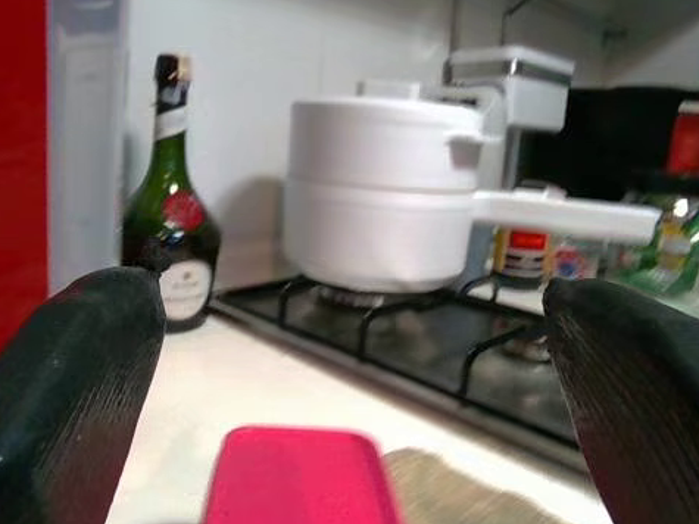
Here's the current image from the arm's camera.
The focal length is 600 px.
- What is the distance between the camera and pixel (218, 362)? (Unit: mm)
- 478 mm
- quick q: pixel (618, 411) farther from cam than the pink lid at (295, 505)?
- no
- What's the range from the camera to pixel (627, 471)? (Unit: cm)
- 7.9 cm
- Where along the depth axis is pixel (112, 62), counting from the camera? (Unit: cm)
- 32.4 cm
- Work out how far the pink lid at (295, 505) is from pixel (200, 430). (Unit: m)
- 0.183 m
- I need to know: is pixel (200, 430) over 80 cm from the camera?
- no
